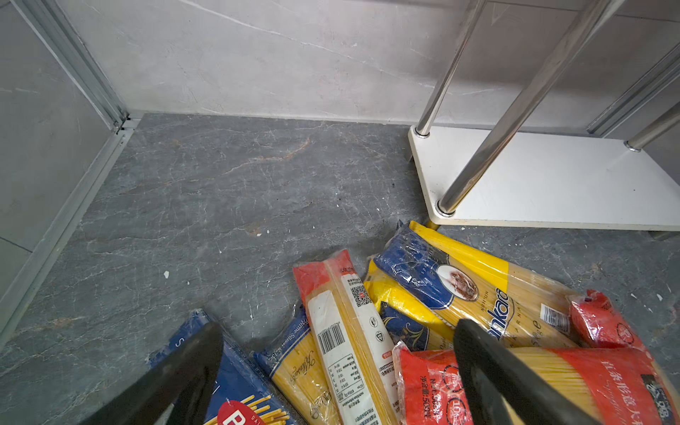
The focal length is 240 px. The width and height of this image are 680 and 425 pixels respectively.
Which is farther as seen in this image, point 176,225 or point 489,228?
point 489,228

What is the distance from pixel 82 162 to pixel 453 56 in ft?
2.193

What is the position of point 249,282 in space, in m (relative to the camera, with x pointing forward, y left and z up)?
(0.335, 0.127, -0.106)

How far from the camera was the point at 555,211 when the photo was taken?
37.7 centimetres

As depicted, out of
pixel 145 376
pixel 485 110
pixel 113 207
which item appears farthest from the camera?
pixel 485 110

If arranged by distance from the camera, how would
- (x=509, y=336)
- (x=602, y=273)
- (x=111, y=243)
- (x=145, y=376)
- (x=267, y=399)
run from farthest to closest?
(x=602, y=273) > (x=111, y=243) > (x=509, y=336) > (x=267, y=399) > (x=145, y=376)

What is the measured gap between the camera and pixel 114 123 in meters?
0.502

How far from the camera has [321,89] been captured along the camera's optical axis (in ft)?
1.690

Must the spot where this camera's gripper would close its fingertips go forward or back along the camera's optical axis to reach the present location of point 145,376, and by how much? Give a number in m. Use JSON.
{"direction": "back", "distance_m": 0.028}

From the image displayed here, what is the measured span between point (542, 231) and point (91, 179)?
2.633 feet

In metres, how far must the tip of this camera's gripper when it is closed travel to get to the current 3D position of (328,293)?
0.205

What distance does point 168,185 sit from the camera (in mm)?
407

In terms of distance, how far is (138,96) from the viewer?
1.630ft

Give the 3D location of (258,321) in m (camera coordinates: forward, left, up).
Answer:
(0.309, 0.106, -0.146)

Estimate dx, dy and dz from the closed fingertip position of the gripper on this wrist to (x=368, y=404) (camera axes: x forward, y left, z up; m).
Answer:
(0.131, -0.028, -0.129)

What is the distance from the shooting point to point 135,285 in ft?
1.045

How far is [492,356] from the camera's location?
0.240 feet

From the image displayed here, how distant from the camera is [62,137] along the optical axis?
416 millimetres

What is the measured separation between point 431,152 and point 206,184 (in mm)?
400

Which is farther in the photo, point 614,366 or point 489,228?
point 489,228

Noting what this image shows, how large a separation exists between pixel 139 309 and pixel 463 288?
0.415m

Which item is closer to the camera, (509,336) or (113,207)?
(509,336)

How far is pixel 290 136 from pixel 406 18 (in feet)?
0.969

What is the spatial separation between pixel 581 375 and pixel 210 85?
688mm

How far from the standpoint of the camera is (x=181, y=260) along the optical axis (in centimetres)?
34.2

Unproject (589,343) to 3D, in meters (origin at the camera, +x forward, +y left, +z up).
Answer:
(0.293, -0.308, -0.164)

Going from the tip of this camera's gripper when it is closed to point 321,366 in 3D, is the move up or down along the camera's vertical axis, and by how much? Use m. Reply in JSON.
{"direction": "down", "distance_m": 0.122}
